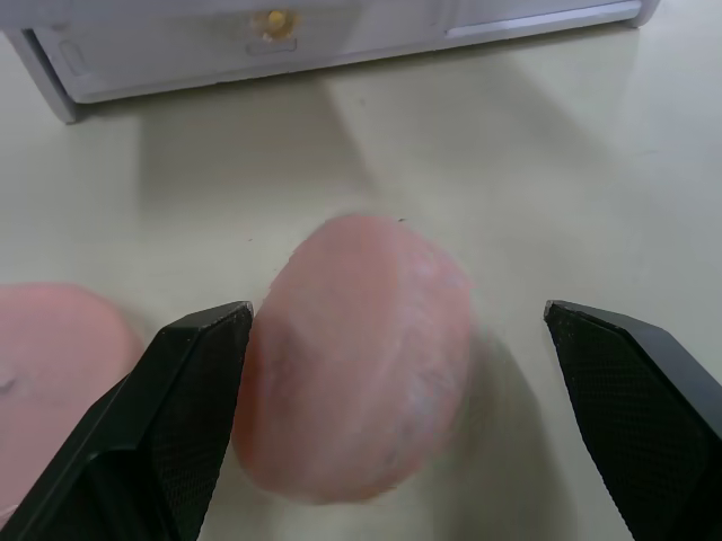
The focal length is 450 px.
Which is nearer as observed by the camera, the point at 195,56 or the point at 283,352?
the point at 283,352

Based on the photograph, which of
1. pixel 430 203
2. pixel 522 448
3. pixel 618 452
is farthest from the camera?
pixel 430 203

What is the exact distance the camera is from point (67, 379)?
3.65 inches

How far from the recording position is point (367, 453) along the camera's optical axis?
0.077 m

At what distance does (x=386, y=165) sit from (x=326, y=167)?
2.1 centimetres

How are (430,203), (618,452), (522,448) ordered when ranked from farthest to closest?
(430,203) > (522,448) > (618,452)

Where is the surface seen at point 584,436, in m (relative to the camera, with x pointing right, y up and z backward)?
(0.043, -0.032, -0.083)

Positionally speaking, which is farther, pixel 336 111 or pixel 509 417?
pixel 336 111

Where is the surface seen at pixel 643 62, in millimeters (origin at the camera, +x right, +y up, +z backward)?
(130, 93, -201)

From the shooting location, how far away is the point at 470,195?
0.478 feet

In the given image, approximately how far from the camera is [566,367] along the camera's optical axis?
0.090 metres

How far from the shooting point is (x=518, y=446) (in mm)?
95

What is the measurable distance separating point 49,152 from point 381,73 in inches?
5.27

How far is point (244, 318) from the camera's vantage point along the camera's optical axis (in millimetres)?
89

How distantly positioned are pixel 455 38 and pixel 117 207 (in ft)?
0.504

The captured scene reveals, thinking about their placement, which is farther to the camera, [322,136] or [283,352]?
[322,136]

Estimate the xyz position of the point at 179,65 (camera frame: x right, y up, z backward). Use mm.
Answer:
(-66, 73, -162)

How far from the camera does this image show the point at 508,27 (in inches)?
7.81

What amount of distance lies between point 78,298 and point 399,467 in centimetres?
7.9

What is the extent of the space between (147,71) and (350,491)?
0.156 m

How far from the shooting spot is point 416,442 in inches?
3.28

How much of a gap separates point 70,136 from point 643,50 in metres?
0.252

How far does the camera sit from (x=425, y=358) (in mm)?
82
